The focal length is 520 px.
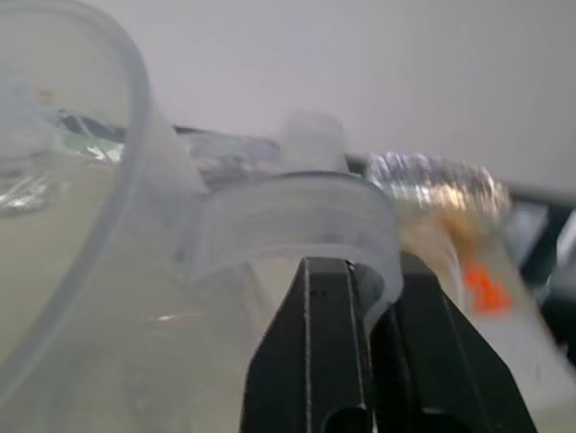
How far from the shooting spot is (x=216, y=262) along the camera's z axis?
0.267 ft

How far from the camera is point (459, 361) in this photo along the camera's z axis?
0.209ft

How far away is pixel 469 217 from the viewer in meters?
0.579

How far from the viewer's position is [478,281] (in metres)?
0.524

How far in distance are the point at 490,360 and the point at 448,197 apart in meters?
0.535

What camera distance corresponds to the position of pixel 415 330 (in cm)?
6.7

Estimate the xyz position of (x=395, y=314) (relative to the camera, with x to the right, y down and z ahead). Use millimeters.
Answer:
(15, 13, 70)

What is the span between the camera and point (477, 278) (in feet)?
1.734

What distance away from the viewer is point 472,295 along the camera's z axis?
0.505m

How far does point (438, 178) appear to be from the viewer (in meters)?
0.592

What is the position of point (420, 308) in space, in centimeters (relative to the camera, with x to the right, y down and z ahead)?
(1.8, 1.3, 7.1)

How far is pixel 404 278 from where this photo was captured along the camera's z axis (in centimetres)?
7.5

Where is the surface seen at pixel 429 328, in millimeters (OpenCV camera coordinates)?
(19, 15, 68)
